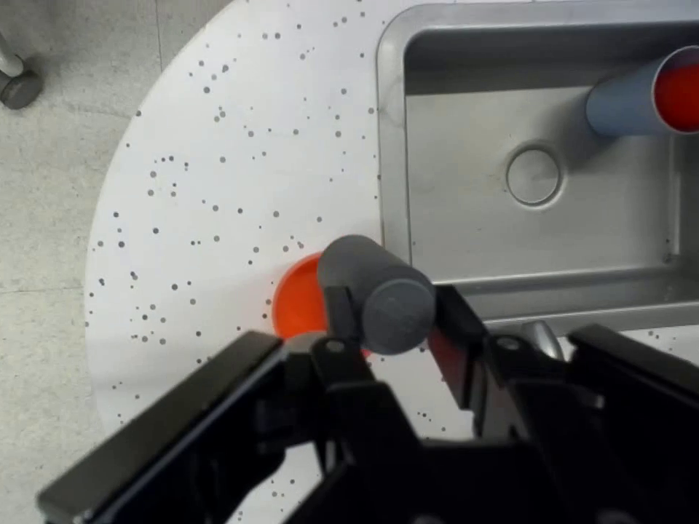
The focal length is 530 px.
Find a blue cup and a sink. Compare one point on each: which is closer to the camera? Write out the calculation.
Blue cup: pixel (623, 105), depth: about 33.0 cm
Sink: pixel (392, 160), depth: about 28.7 cm
Comparison: 28.7 < 33.0
Answer: sink
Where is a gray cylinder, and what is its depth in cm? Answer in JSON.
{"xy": [365, 266], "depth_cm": 17.5}
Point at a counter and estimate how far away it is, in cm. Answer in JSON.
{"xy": [248, 240], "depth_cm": 28.9}
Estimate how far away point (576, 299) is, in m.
0.343
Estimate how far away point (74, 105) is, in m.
0.800
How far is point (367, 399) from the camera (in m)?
0.099
